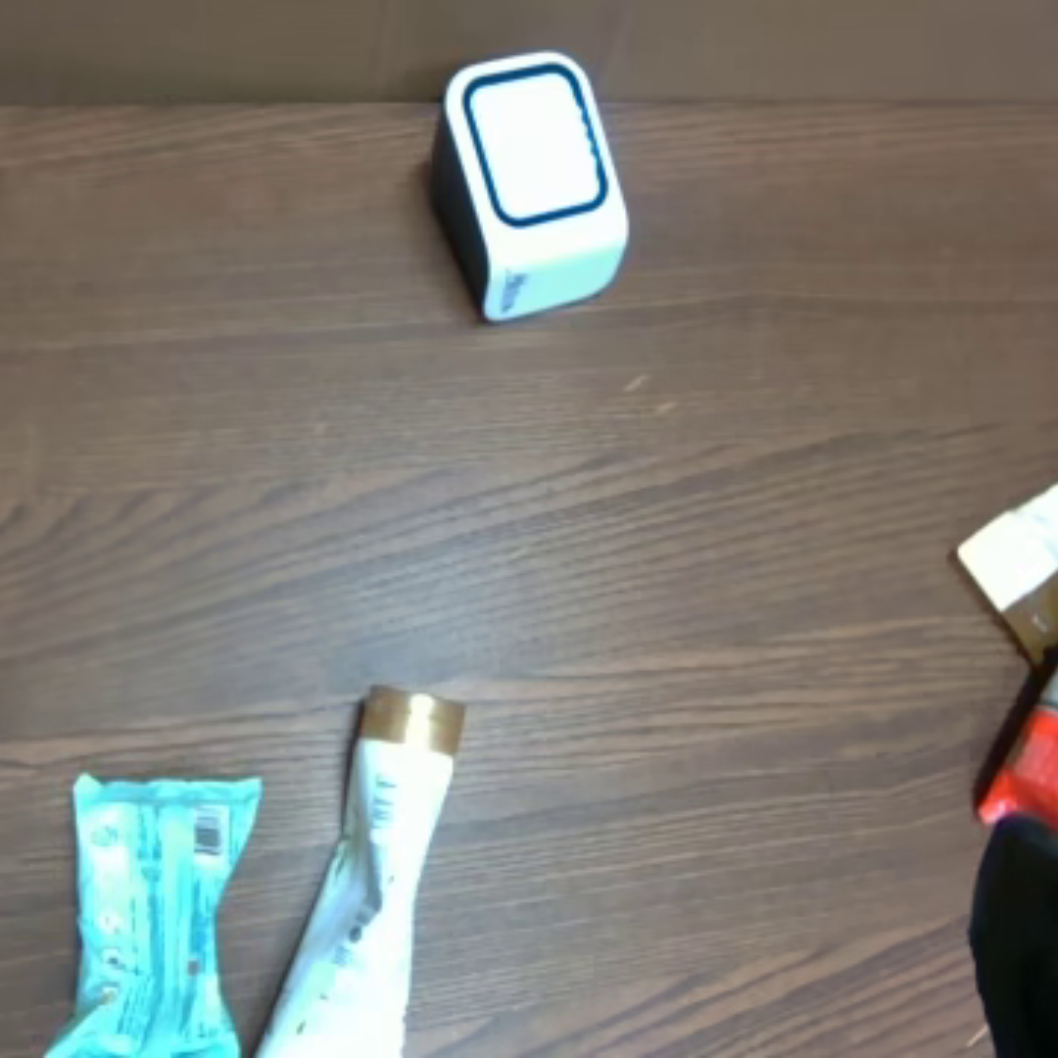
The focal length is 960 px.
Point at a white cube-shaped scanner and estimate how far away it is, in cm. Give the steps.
Pixel: (527, 192)
Edge pixels: (489, 61), (557, 305)
Apparent size = sqrt((557 - 489)^2 + (305 - 61)^2) = 253 px
True size ≈ 13.9 cm
Distance from the camera = focal length * true size / apparent size = 960 * 13.9 / 253 = 52.7 cm
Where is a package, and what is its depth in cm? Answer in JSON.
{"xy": [163, 833], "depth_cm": 43.9}
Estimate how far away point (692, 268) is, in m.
0.620
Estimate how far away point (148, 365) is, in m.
0.535
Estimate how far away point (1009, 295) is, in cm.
66.1
